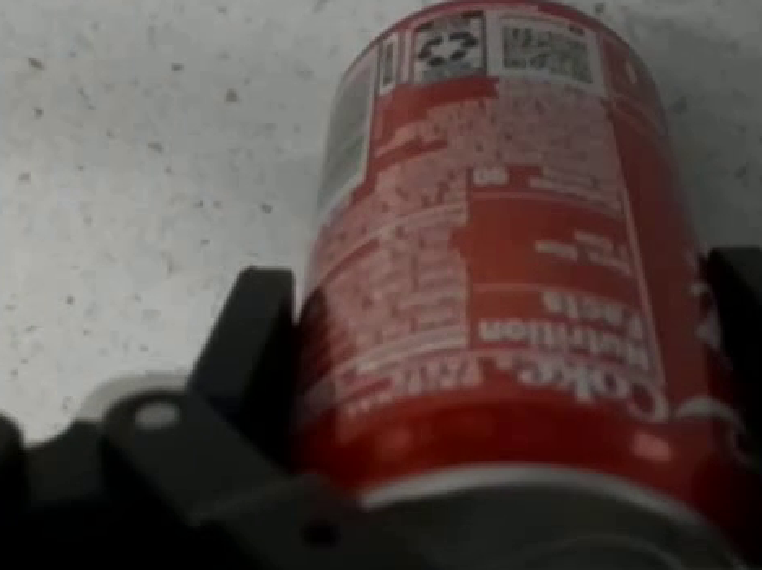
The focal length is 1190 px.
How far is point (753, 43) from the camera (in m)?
0.187
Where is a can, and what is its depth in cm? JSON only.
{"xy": [514, 406], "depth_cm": 12.0}
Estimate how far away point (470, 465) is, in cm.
11.7
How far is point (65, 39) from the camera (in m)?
0.217
